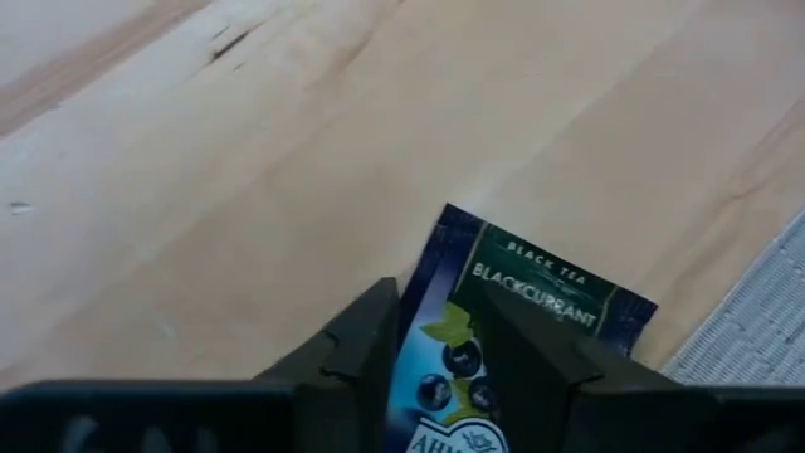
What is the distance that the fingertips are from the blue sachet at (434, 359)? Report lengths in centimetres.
1.5 cm
